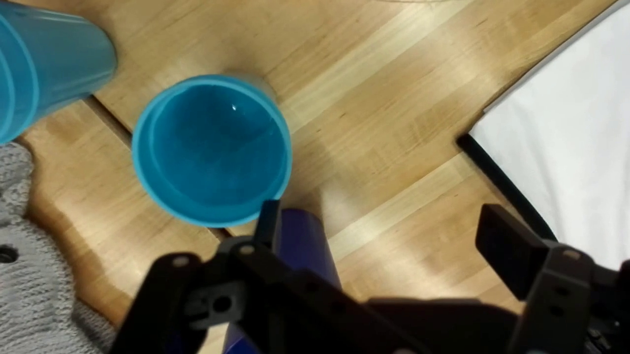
Checking: how far is the light-blue cup at (x=214, y=148) from my camera right now?
A) 0.072 metres B) 0.266 metres C) 0.138 metres D) 0.037 metres
B

Are the camera and pixel (x=255, y=119) separated by more than 0.1 metres?
A) Yes B) No
A

What's the camera's distance to pixel (x=20, y=209)?
A) 0.298 metres B) 0.626 metres
A

Taking pixel (x=28, y=64) as the reference, how far behind it is pixel (x=93, y=324) in depth?
A) 0.289 metres B) 0.179 metres C) 0.469 metres D) 0.110 metres
B

Q: distance between the light-blue cup at (x=214, y=148) and pixel (x=28, y=64)?
A) 0.025 metres B) 0.055 metres C) 0.012 metres D) 0.119 metres
D

Could you estimate how much farther pixel (x=138, y=273) is from the camera than pixel (x=209, y=320)?
A) 0.456 metres B) 0.118 metres C) 0.060 metres D) 0.232 metres
D

depth from camera for pixel (x=320, y=56)
A) 0.091 metres B) 0.162 metres C) 0.285 metres
C

